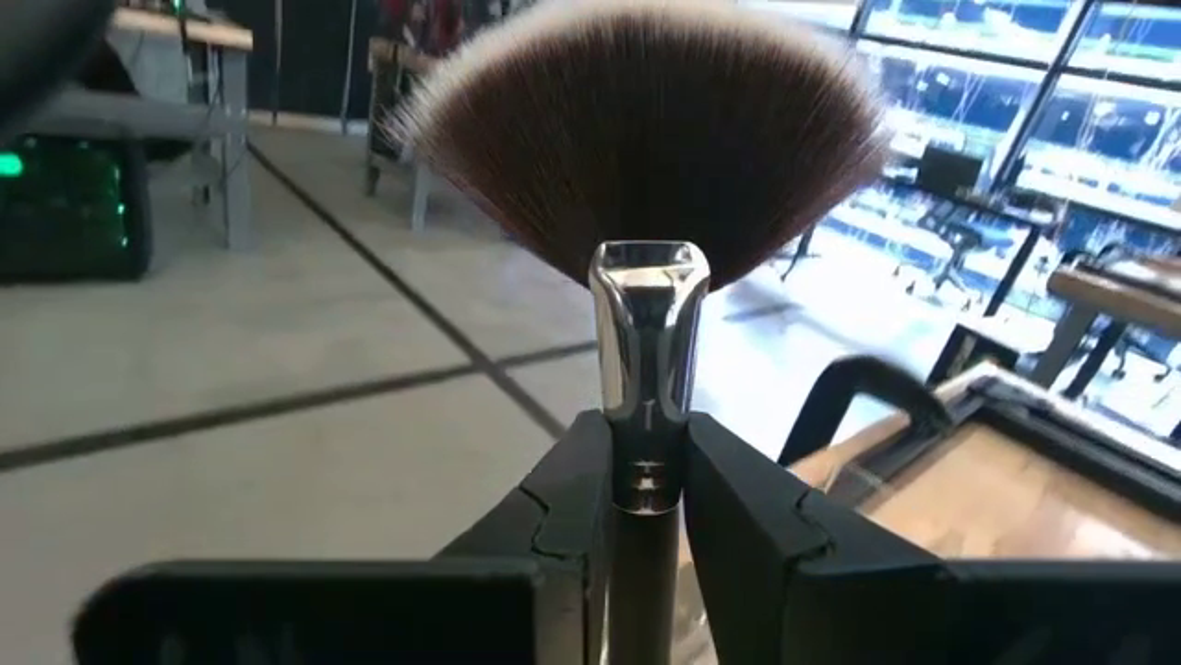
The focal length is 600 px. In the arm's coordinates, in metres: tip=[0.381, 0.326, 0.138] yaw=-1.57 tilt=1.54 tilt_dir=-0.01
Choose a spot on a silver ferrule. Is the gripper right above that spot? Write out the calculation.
Silver ferrule: at (646, 314)
Where the gripper would land: (649, 442)
Offset right in the picture ≈ -0.007 m
Offset up in the picture ≈ -0.007 m (measured parallel to the ground, though from here the point appears above the landing spot)
Picture right, in the arm's axes = (cos(yaw), sin(yaw)) = (cos(-1.57), sin(-1.57)) = (0.001, -1.000)
Picture up, in the arm's axes = (-sin(yaw), cos(yaw)) = (1.000, 0.001)
Move = offset right * picture right + offset up * picture up = -0.007 * (0.001, -1.000) + (-0.007) * (1.000, 0.001) = (-0.007, 0.007) m
Target = tip + move = (0.381, 0.326) + (-0.007, 0.007) = (0.374, 0.333) m
Length of the move = sqrt((-0.007)^2 + 0.007^2) = 0.010 m
Lined up (within 0.02 m)? 0.010 < 0.02, so yes
